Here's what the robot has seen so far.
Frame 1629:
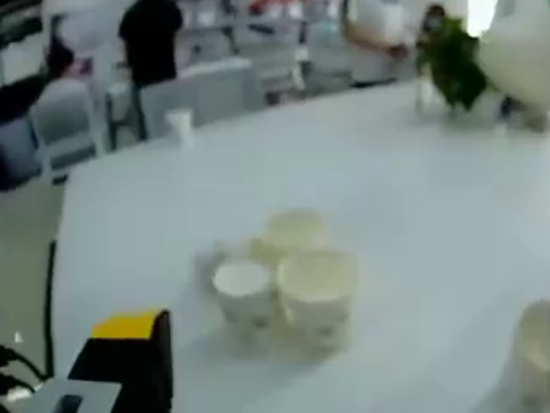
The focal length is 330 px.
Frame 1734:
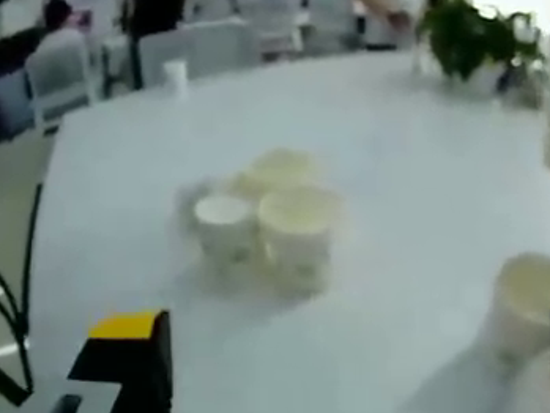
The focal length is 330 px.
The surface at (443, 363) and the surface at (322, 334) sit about 10.5 cm from each other.
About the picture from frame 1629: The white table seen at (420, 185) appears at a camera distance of 55.5 cm.
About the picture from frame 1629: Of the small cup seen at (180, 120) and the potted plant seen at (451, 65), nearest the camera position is the potted plant.
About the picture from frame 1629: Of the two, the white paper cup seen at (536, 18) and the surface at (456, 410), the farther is the surface at (456, 410).
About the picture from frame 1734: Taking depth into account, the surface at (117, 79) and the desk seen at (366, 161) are 272.8 cm apart.
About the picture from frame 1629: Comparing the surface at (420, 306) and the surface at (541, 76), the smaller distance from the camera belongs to the surface at (541, 76).
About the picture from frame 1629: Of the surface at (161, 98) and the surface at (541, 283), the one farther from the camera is the surface at (161, 98).
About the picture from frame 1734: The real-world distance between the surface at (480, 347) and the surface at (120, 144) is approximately 68.5 cm.
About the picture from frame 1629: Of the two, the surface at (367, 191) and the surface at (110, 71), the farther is the surface at (110, 71).
